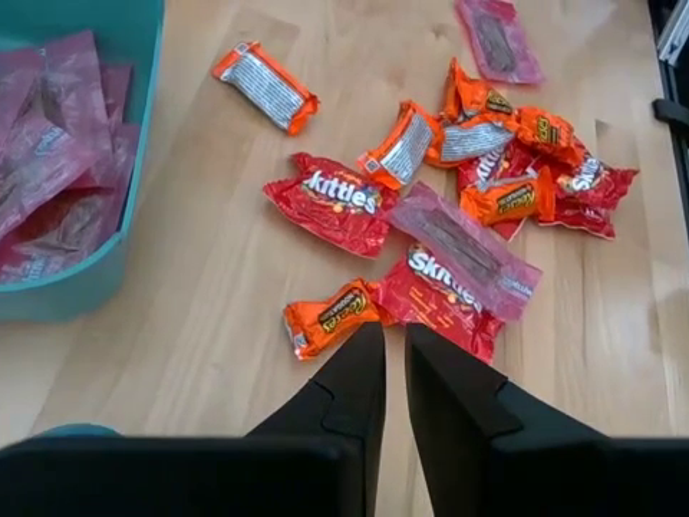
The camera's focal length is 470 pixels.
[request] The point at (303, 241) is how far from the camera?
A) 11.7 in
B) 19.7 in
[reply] A
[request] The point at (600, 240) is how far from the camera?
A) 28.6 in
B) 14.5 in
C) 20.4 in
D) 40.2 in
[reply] B
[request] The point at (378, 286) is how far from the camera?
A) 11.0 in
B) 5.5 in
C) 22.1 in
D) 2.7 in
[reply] A
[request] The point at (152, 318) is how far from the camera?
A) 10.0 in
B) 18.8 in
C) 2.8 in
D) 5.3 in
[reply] A
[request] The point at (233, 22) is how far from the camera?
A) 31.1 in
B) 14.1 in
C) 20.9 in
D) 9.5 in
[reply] B
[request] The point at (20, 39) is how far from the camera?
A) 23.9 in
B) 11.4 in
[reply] B
